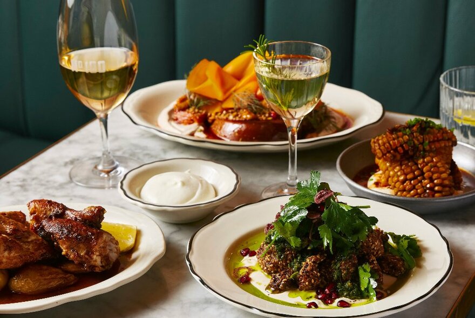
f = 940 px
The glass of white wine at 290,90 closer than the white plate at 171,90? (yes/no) yes
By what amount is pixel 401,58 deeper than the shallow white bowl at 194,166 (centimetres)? 43.5 centimetres
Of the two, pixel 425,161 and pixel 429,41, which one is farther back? pixel 429,41
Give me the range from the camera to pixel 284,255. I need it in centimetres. 77.3 centimetres
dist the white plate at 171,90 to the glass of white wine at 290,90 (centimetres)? 35.5 centimetres
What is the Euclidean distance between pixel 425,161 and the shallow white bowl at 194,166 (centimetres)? 23.1 centimetres
